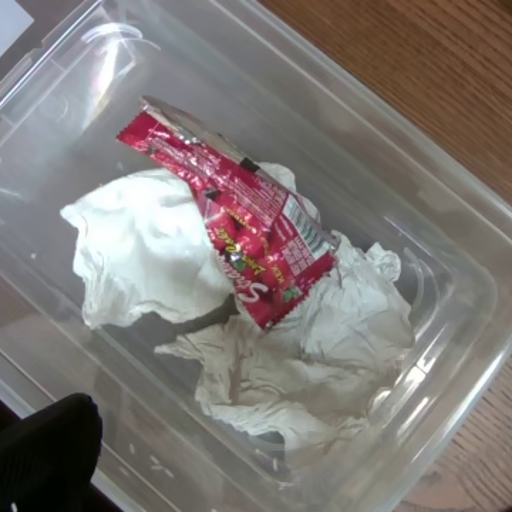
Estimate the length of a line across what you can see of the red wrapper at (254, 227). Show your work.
Real size ~ 12.8 cm
Endpoints: (161, 102), (307, 297)
Size in pixels = sqrt((307 - 161)**2 + (297 - 102)**2) = 244 px
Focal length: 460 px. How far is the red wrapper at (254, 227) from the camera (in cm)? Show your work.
Depth = focal length * real size / size in pixels = 460 * 12.8 / 244 = 24.1 cm
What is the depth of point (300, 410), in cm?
25.3
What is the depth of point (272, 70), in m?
0.28
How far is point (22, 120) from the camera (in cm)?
29.5
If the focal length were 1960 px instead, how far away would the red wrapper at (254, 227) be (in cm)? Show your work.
Depth = focal length * real size / size in pixels = 1960 * 12.8 / 244 = 102.8 cm
